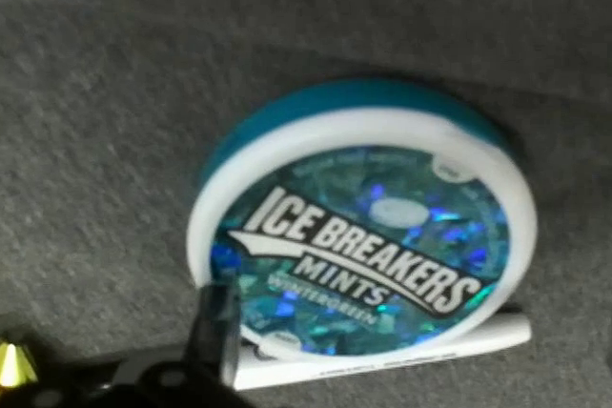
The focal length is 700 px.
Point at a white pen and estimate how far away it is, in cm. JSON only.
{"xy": [377, 360], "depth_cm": 18.8}
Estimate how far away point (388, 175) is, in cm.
14.5
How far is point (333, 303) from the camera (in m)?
0.170
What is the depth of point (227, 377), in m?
0.131
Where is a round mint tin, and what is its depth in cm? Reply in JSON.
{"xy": [358, 244], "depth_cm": 15.7}
